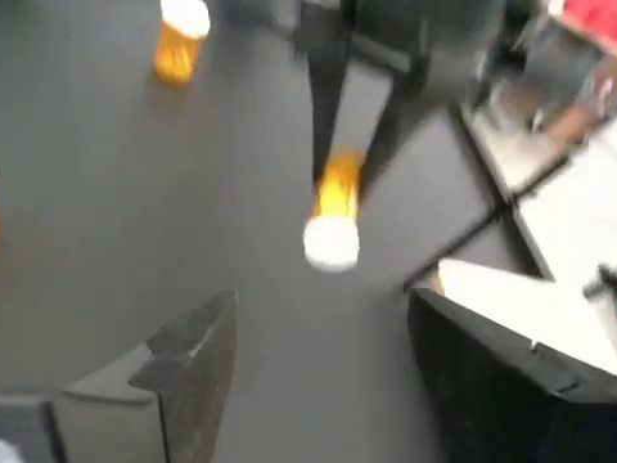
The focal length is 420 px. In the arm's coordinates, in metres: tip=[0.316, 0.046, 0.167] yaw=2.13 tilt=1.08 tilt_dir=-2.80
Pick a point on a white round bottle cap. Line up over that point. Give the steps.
White round bottle cap: pixel (187, 23)
Where the gripper would land: (183, 446)
Gap right in the image ≈ -0.063 m
Gap up in the image ≈ 0.342 m
Image right, in the arm's axes = (cos(yaw), sin(yaw)) = (cos(2.13), sin(2.13)) = (-0.531, 0.848)
Image up, in the arm's axes = (-sin(yaw), cos(yaw)) = (-0.848, -0.531)
Move = gap right · image right + gap up · image up = -0.063 · (-0.531, 0.848) + 0.342 · (-0.848, -0.531) = (-0.257, -0.235) m
Goal = tip + move = (0.316, 0.046) + (-0.257, -0.235) = (0.059, -0.189) m
Length of the move = √((-0.257)² + (-0.235)²) = 0.348 m
Lined up before the move (within 0.02 m)? 0.348 ≥ 0.02, so no
